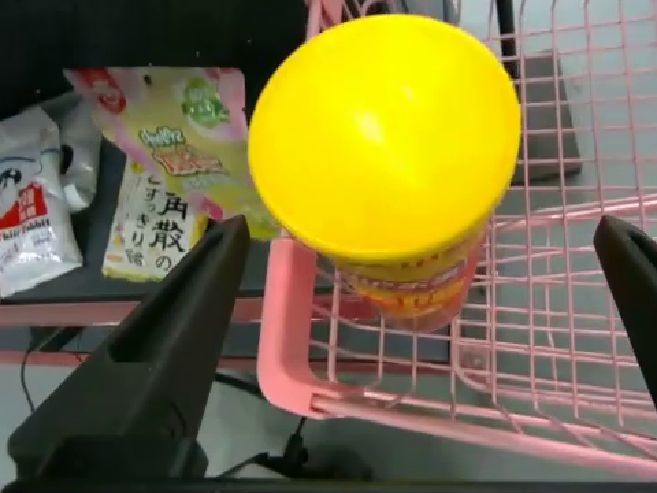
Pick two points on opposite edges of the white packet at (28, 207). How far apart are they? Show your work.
True size ≈ 21.8 cm
Edges: (3, 120), (49, 280)
Size in pixels = √((49 − 3)² + (280 − 120)²) = 166 px
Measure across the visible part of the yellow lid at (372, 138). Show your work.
True size ≈ 6.8 cm
Edges: (249, 138), (519, 138)
Size in pixels = 519 − 249 = 270 px
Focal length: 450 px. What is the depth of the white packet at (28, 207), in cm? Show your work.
Depth = focal length × true size ÷ size in pixels = 450 × 21.8 ÷ 166 = 59.1 cm
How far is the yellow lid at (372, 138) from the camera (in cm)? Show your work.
Depth = focal length × true size ÷ size in pixels = 450 × 6.8 ÷ 270 = 11.3 cm
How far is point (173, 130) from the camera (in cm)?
34.1
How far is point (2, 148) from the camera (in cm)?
57.9
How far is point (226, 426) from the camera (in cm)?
101.2
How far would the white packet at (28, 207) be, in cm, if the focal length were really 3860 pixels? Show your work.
Depth = focal length × true size ÷ size in pixels = 3860 × 21.8 ÷ 166 = 506.9 cm
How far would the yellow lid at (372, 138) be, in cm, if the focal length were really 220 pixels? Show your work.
Depth = focal length × true size ÷ size in pixels = 220 × 6.8 ÷ 270 = 5.5 cm
